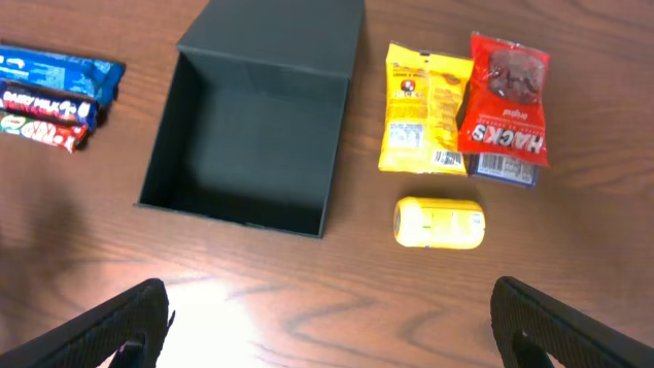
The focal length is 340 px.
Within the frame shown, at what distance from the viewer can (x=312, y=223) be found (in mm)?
420

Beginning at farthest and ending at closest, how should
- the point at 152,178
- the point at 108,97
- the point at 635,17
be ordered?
the point at 635,17 > the point at 108,97 > the point at 152,178

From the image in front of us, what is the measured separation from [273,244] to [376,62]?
0.281m

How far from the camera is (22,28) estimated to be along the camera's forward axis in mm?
459

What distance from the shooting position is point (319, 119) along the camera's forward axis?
1.452 ft

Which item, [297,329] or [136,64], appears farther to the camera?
[136,64]

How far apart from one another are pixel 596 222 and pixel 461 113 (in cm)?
22.0

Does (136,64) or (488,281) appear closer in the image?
(488,281)

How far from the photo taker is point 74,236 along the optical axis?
1.357 feet

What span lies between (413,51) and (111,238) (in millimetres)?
456

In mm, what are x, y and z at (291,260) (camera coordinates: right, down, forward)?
(-43, 94, 414)

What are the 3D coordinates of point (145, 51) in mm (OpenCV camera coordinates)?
(-251, -184, 456)

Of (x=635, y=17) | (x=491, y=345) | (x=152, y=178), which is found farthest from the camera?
(x=635, y=17)

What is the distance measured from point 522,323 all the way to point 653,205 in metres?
0.514

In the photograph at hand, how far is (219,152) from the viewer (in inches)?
17.04

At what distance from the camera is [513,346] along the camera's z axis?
0.273 feet

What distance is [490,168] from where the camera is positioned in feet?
1.360

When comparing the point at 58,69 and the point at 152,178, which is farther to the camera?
the point at 58,69

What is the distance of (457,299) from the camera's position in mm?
409

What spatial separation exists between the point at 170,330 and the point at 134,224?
0.138 metres

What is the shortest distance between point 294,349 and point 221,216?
0.600 feet

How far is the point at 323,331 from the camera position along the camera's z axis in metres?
0.401

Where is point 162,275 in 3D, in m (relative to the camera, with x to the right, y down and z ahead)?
(-0.202, 0.113, 0.408)
